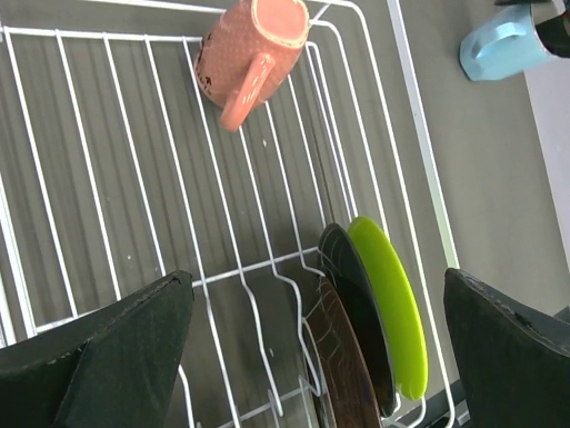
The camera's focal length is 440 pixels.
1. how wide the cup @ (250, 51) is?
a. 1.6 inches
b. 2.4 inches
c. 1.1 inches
b
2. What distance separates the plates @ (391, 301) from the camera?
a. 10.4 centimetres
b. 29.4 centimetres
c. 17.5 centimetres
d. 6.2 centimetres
b
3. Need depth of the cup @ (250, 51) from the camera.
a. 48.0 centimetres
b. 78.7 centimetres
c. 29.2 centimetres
c
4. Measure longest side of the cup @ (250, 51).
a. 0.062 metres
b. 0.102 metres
b
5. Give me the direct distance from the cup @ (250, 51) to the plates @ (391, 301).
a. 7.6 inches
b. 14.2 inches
a
